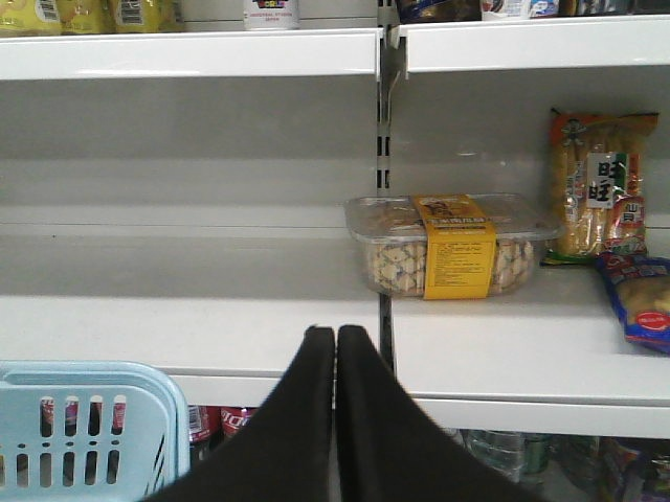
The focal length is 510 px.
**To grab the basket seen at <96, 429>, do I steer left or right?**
Horizontally, the basket seen at <96, 429> is offset from the gripper to the left.

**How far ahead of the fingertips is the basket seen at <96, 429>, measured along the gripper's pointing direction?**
The approach depth from the fingertips to the basket seen at <96, 429> is about 21.2 centimeters.

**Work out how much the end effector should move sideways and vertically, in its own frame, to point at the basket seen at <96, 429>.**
The sideways and vertical offset from the gripper's axis to the basket seen at <96, 429> is 17.8 centimeters left and 20.7 centimeters down.

